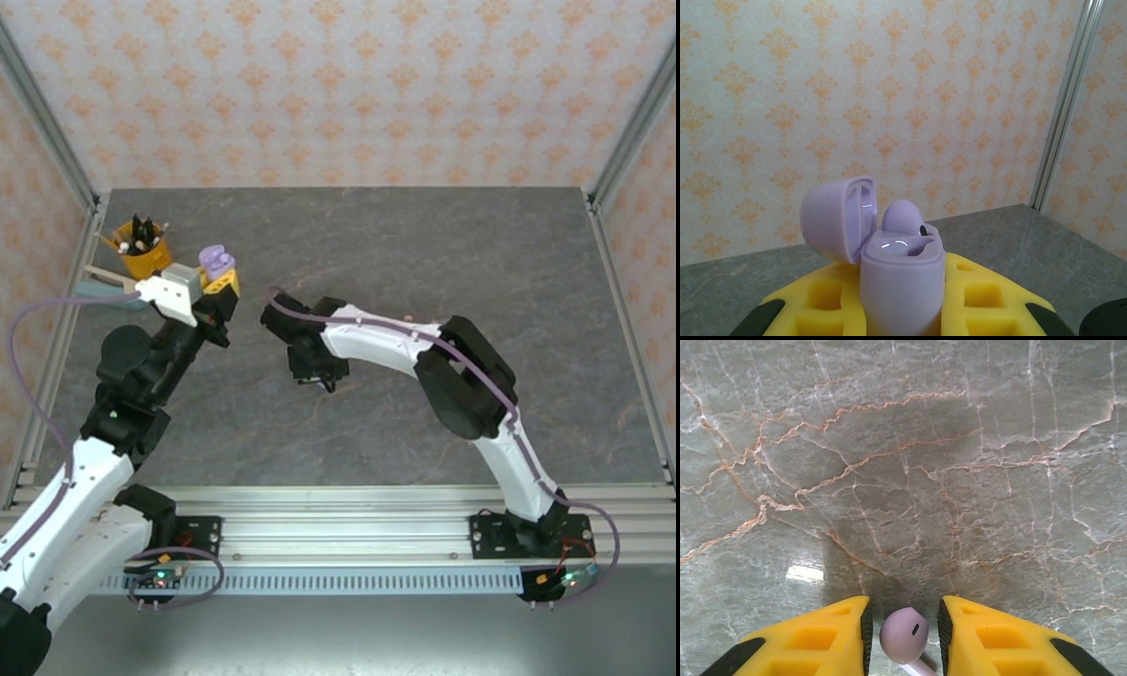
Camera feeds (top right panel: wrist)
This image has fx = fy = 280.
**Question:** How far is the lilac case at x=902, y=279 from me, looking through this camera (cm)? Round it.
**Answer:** About 6 centimeters.

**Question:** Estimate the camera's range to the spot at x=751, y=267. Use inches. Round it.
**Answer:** About 21 inches.

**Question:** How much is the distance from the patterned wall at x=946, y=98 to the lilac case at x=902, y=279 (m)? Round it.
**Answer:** About 0.63 meters.

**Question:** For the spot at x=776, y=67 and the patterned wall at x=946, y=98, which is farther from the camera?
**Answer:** The patterned wall at x=946, y=98.

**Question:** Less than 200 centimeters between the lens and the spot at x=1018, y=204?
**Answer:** Yes.

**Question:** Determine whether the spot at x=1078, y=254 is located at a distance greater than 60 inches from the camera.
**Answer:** No.

